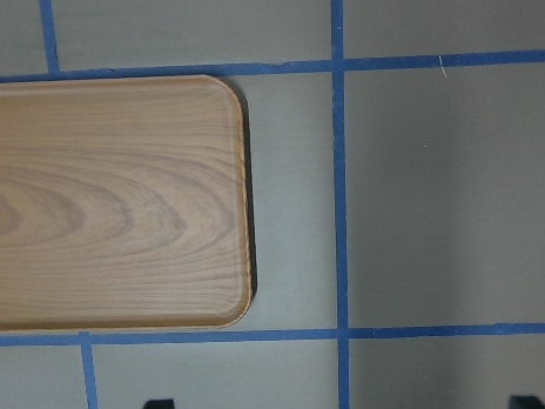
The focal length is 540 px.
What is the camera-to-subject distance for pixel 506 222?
0.470m

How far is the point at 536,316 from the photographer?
48.2 centimetres

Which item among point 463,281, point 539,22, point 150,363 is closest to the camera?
point 539,22

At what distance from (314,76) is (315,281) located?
0.594 ft

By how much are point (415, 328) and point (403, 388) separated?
0.061 meters

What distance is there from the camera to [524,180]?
0.462 m

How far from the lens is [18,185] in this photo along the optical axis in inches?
19.55

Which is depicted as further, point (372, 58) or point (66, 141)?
point (66, 141)

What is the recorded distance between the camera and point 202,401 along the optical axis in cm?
52.3

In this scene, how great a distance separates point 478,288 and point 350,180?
15.3cm

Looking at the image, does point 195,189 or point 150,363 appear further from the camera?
point 150,363

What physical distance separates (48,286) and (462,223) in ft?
1.250

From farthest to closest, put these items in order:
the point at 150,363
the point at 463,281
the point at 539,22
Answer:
1. the point at 150,363
2. the point at 463,281
3. the point at 539,22

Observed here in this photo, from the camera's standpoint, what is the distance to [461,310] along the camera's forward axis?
48.7 centimetres

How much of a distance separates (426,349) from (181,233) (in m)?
0.250

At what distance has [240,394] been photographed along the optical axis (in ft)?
1.701

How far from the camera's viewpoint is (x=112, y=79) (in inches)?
18.65

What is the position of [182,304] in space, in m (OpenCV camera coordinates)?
(-0.083, 0.093, 0.504)

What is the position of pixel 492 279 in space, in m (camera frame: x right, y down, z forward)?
(0.198, 0.067, 0.479)

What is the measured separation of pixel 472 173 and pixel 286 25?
0.667 feet

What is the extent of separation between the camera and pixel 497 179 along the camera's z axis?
46.3 centimetres

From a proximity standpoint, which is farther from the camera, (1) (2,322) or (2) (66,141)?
(1) (2,322)

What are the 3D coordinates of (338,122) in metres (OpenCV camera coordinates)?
(0.057, -0.070, 0.466)
